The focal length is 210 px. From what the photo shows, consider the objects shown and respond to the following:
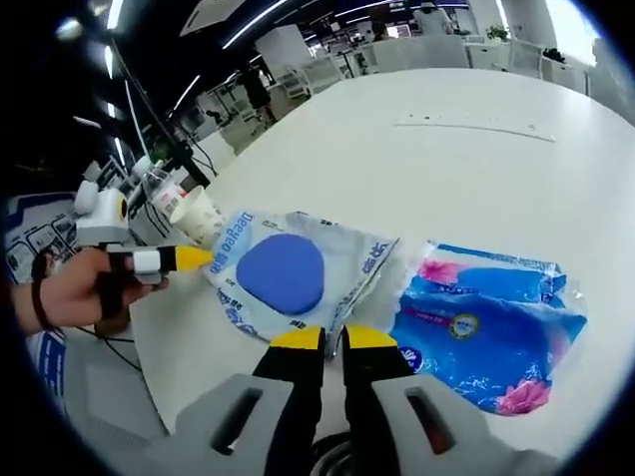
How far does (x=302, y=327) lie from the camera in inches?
5.98

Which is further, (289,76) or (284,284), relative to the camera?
(289,76)

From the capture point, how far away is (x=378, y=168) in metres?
0.25

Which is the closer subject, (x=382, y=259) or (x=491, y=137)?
(x=382, y=259)

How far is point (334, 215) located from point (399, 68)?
95.3 centimetres

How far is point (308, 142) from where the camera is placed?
39.8 cm

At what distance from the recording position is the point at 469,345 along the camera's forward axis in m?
0.09

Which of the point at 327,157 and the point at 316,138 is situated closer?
the point at 327,157

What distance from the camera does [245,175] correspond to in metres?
0.43

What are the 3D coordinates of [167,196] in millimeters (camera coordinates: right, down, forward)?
(-226, -60, 253)

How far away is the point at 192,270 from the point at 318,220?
224mm

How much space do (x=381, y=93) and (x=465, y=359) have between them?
1.994 feet

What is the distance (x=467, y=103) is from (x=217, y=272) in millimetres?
522

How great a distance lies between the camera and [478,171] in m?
0.17

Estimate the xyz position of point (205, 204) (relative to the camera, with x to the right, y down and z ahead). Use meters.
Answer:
(-0.142, -0.041, 0.236)

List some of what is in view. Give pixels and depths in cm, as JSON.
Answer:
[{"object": "table", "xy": [417, 168], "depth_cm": 21.9}]

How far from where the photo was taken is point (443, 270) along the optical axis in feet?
0.45

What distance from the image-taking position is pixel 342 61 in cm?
237.9
